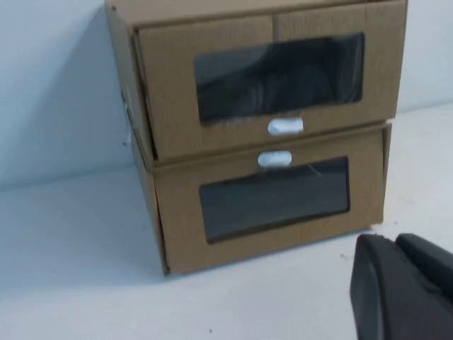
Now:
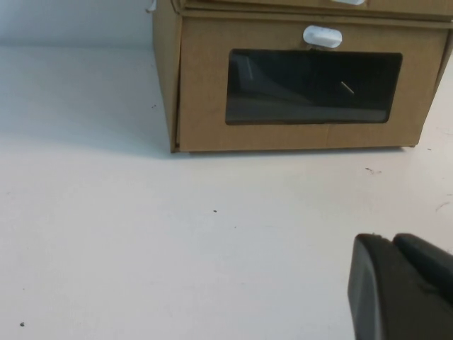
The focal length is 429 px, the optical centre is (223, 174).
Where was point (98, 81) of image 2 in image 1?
[91, 211]
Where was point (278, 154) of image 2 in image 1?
[260, 258]
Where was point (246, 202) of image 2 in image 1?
[237, 317]
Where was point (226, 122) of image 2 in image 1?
[208, 242]
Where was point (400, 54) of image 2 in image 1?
[345, 156]
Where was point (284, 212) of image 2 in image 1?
[272, 322]
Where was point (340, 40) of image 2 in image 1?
[290, 159]
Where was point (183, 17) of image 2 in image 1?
[154, 173]
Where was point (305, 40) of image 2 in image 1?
[260, 165]
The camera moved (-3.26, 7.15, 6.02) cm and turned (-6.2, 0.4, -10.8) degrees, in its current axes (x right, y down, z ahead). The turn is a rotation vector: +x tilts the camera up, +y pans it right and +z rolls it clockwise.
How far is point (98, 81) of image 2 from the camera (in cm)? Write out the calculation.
Same point in image 1: (91, 211)
Lens distortion: small
Without the rotation = (91, 211) rotated by (6.2, -0.4, 10.8) degrees = (88, 139)
Disparity in y = 139 − 81 = 58 px
Pixels from centre = 139 − 174 = -35 px
Depth = (focal length × move down − pixels from centre × move ahead) ÷ disparity = (429 × 7.15 − (-35) × 6.02) ÷ 58 = (3067.35 − (-210.7)) ÷ 58 = 3278.05 ÷ 58 = 56.5 cm
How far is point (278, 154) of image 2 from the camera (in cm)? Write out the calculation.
Same point in image 1: (260, 258)
Lens distortion: small
Without the rotation = (260, 258) rotated by (6.2, -0.4, 10.8) degrees = (245, 216)
Disparity in y = 216 − 154 = 62 px
Pixels from centre = 216 − 174 = 42 px
Depth = (focal length × move down − pixels from centre × move ahead) ÷ disparity = (429 × 7.15 − 42 × 6.02) ÷ 62 = (3067.35 − 252.84) ÷ 62 = 2814.51 ÷ 62 = 45.4 cm
